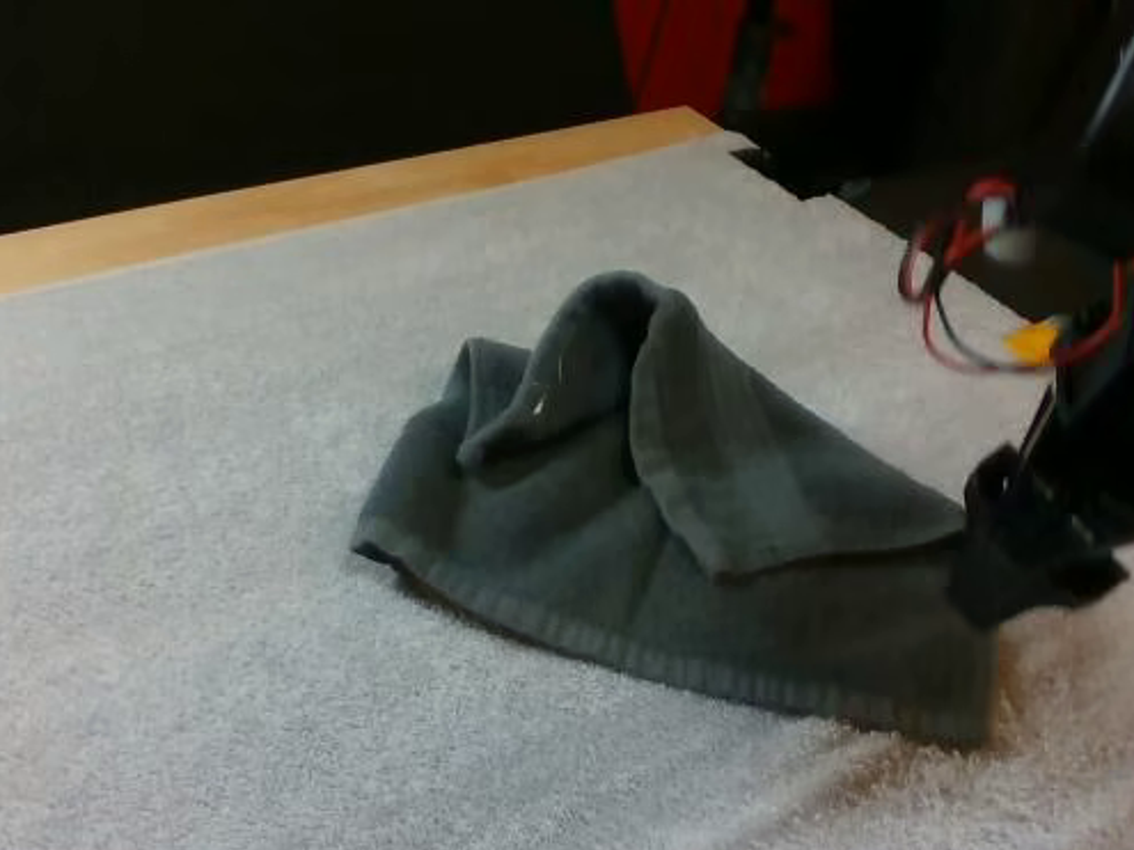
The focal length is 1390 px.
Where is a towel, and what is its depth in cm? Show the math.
Location: (610, 491)
Edge pixels: (446, 388), (991, 660)
Apparent span = √((991 − 446)² + (660 − 388)²) = 609 px
Physical span ≈ 27.7 cm
Depth = focal length × physical span / apparent span = 1390 × 27.7 / 609 = 63.2 cm
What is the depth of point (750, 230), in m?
0.817
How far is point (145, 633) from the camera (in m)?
0.544
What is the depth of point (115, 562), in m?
0.568
